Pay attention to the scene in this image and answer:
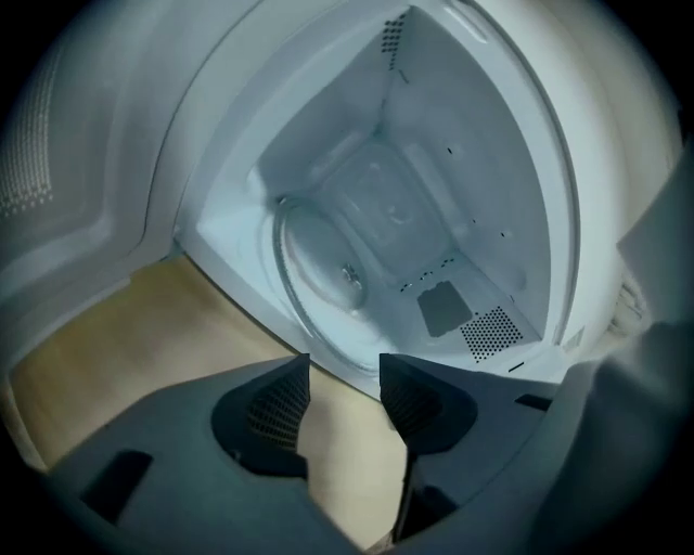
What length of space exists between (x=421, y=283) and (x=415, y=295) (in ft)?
0.10

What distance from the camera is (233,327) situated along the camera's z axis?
11.7 cm

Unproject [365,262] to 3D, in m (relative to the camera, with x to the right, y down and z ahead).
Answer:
(0.038, -0.026, 0.337)

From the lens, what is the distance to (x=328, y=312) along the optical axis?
0.550 ft

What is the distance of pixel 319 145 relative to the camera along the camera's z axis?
0.594ft

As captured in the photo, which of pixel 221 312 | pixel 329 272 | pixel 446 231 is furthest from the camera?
pixel 446 231

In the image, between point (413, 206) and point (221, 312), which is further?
point (413, 206)

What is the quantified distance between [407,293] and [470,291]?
129 millimetres

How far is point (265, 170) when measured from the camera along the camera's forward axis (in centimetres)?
12.2

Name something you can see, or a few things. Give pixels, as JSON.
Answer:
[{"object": "glass turntable plate", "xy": [326, 278]}]

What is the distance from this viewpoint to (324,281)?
189 mm

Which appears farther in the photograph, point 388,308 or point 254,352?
point 388,308

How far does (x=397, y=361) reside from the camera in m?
0.08

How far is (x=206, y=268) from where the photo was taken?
99 millimetres

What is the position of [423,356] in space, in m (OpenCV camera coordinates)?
(0.108, 0.116, 0.208)

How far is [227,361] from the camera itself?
0.325 feet

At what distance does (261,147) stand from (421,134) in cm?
18.8

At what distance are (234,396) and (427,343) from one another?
0.24m
